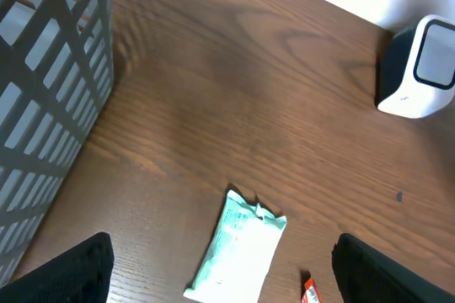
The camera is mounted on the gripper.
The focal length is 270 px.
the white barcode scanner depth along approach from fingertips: 0.32 meters
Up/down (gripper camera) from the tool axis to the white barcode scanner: up
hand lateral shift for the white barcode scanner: 0.28 meters right
